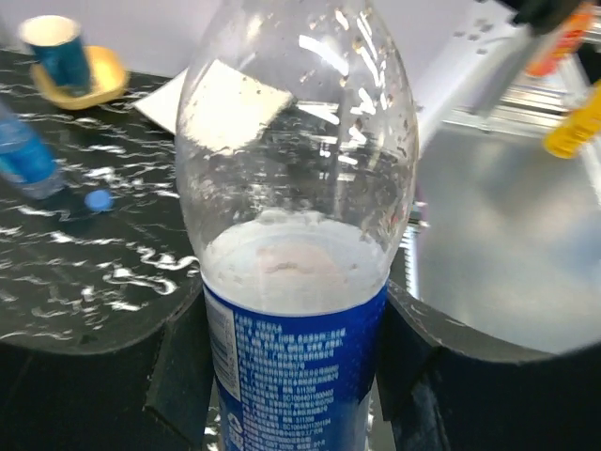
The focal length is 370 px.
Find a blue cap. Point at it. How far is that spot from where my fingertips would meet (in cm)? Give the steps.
Where the fingertips would meet: pixel (297, 276), depth: about 14.9 cm
Blue cap: pixel (99, 201), depth: about 55.6 cm
Ahead = object depth - fingertip depth = 55.6 - 14.9 = 40.7 cm
Right of the fingertips: about -30.8 cm
Down from the fingertips: about -6.1 cm
Straight-line distance = sqrt(ahead^2 + right^2 + down^2) = sqrt(40.7^2 + (-30.8)^2 + (-6.1)^2) = 51.4 cm
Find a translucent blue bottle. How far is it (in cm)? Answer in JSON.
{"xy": [30, 168], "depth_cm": 49.9}
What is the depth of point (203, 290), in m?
0.113
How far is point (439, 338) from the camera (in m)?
0.079
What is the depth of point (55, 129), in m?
0.631
